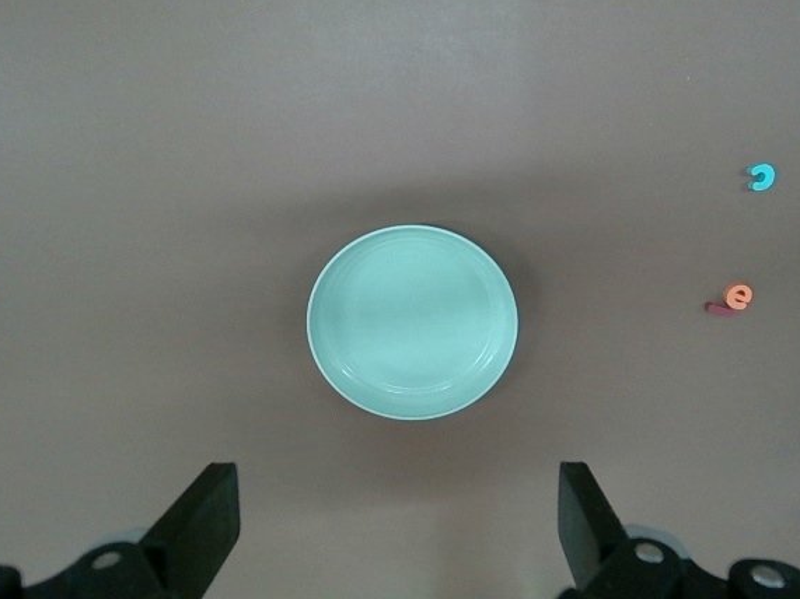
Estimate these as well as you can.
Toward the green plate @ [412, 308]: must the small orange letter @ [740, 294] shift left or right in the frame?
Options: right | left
left
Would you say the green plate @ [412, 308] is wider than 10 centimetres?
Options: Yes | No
Yes
